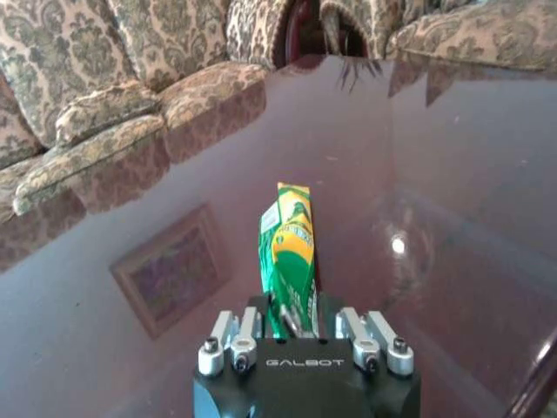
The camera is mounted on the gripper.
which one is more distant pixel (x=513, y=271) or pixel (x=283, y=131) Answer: Pixel (x=283, y=131).
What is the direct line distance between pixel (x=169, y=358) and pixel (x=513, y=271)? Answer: 35.7 cm.
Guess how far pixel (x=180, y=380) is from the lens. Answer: 28.8 cm.
